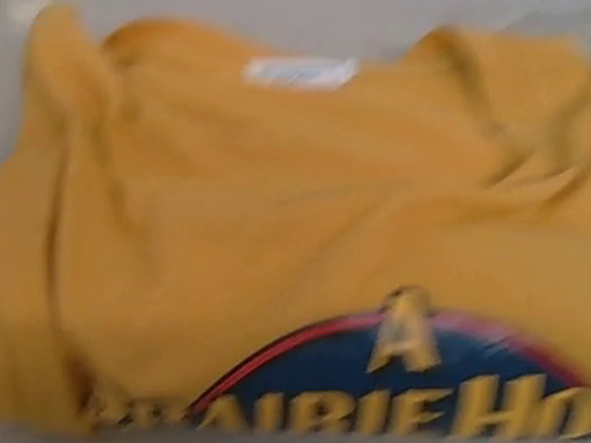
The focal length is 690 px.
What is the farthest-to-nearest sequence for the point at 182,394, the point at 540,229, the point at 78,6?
the point at 78,6
the point at 540,229
the point at 182,394

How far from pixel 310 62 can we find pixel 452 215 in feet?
0.363

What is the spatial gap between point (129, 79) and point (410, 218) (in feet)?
0.394

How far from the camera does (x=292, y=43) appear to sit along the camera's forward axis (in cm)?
35.3

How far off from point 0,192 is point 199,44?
110mm

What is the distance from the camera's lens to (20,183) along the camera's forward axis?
231 mm

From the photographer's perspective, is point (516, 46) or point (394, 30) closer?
point (516, 46)

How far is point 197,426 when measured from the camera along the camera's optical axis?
0.206 meters

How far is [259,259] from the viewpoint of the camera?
209 mm

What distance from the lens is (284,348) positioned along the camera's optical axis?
0.195 metres

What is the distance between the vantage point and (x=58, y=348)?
0.196 metres

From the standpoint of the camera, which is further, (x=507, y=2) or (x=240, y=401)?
(x=507, y=2)

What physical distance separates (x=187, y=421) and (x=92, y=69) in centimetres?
13.3

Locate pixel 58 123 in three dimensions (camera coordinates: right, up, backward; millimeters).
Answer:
(-87, 36, -245)

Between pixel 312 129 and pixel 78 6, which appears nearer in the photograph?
pixel 312 129

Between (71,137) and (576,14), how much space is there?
11.01 inches

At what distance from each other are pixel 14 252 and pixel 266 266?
0.266ft

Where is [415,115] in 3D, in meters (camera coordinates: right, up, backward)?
(0.046, 0.041, -0.277)

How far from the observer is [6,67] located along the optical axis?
32.8 cm

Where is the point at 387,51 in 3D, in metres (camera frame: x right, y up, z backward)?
(0.045, 0.085, -0.354)

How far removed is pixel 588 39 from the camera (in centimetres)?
37.0

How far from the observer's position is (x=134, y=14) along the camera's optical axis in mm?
360

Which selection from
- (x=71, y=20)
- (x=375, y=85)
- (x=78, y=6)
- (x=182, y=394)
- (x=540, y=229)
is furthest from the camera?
(x=78, y=6)
